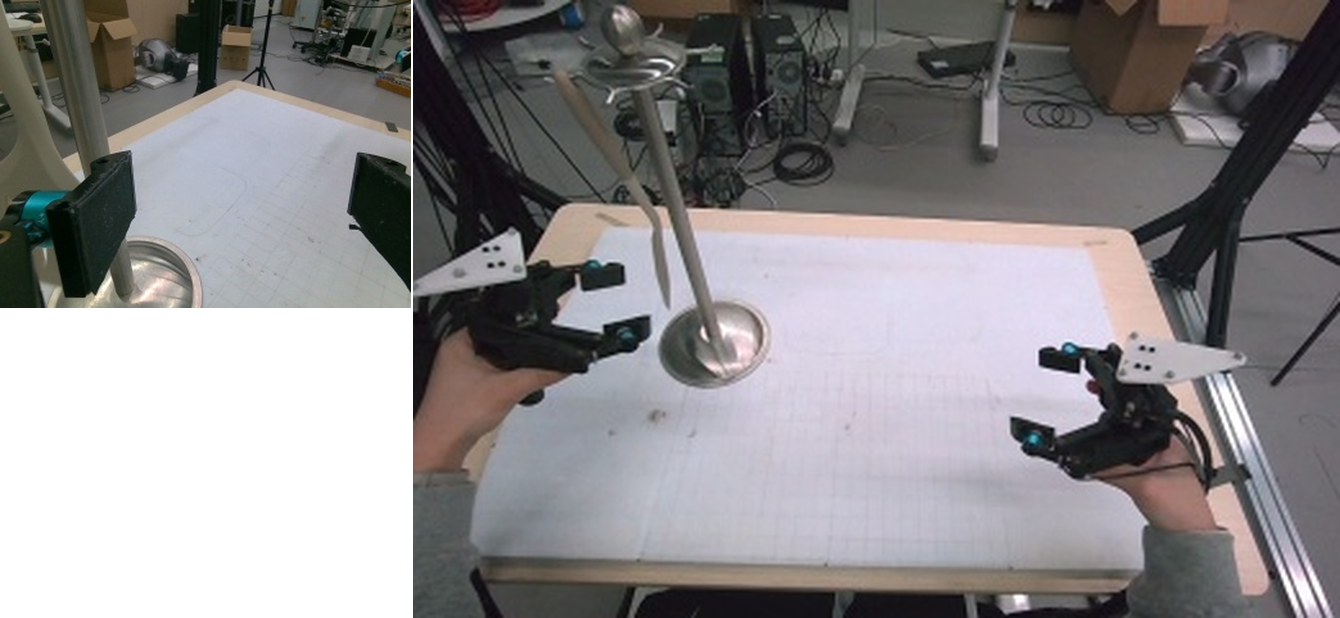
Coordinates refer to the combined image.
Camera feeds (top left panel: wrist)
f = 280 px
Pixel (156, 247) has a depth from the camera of 1 foot.
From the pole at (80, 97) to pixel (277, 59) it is 11 feet.
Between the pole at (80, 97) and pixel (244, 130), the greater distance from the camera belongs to pixel (244, 130).
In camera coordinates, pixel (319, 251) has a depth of 1 foot.
